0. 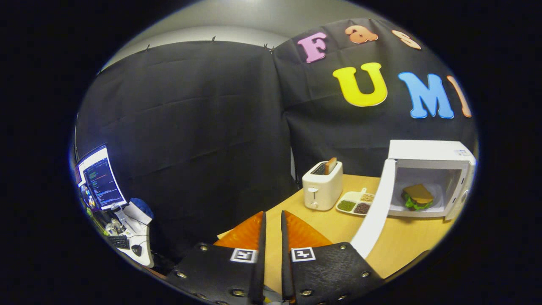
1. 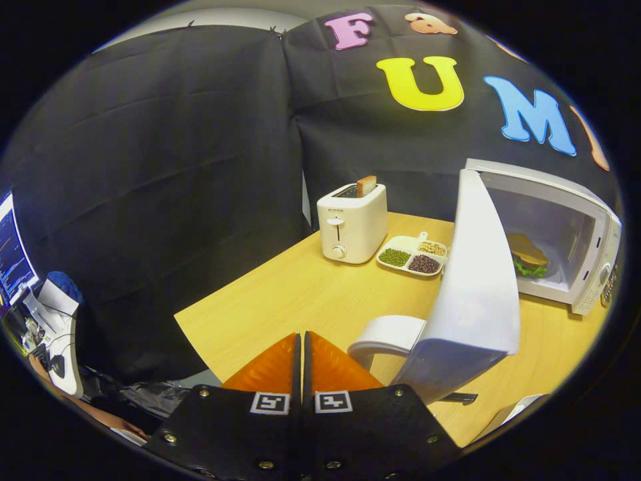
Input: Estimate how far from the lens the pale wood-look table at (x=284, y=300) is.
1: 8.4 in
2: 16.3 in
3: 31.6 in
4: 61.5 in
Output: 2: 16.3 in
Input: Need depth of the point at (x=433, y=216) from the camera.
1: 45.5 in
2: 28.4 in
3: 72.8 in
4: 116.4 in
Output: 2: 28.4 in
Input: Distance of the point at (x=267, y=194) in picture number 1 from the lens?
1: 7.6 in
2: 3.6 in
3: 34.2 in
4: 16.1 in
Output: 3: 34.2 in
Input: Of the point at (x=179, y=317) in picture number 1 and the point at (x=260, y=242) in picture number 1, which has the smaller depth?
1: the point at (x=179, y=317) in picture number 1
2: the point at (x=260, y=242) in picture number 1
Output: 1: the point at (x=179, y=317) in picture number 1
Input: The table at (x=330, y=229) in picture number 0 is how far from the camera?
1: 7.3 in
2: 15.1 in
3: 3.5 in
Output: 2: 15.1 in
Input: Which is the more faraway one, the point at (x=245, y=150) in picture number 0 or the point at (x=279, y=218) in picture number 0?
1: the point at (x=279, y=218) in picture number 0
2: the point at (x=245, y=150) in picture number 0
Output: 2: the point at (x=245, y=150) in picture number 0
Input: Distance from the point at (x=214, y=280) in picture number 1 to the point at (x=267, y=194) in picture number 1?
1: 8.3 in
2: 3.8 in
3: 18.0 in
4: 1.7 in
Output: 3: 18.0 in
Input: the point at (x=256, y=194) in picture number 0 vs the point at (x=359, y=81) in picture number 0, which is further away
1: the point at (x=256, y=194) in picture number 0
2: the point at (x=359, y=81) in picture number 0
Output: 1: the point at (x=256, y=194) in picture number 0
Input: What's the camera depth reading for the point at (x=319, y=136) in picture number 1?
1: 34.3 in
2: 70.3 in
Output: 1: 34.3 in
